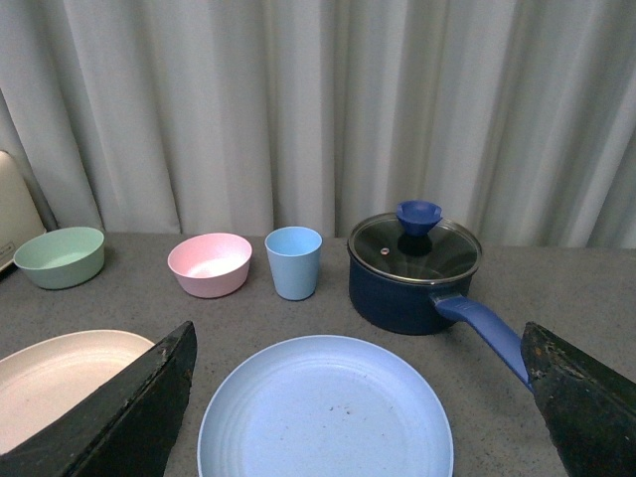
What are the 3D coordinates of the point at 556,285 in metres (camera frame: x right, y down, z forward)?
(0.365, 0.065, 0.603)

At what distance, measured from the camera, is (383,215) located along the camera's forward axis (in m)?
0.583

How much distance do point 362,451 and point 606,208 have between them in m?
0.628

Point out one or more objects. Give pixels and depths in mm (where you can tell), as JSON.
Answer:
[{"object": "dark blue pot", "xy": [407, 288], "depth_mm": 455}, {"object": "blue plate", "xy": [323, 411], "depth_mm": 398}, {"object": "pink bowl", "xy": [210, 264], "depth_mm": 623}, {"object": "green bowl", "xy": [60, 256]}, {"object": "beige plate", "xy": [60, 373], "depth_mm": 434}, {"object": "blue cup", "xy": [295, 260], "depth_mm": 515}]

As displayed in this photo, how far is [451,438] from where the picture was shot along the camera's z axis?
13.53 inches

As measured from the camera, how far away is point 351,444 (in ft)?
1.209

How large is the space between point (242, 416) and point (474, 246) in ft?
1.119

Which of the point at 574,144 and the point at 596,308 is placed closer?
the point at 596,308

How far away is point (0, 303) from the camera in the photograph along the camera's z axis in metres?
0.554

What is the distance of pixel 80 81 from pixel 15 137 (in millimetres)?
146

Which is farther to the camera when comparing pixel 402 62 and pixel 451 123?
pixel 451 123

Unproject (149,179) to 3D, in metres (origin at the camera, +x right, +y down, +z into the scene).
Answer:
(-0.281, -0.106, 0.656)

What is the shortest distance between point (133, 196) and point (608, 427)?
2.341 ft

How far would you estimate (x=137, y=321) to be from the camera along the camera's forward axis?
0.523 metres

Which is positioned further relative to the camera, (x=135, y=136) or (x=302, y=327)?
(x=135, y=136)

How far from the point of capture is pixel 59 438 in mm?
62

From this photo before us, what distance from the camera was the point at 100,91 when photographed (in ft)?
1.863

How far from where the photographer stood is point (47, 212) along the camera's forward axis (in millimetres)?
698
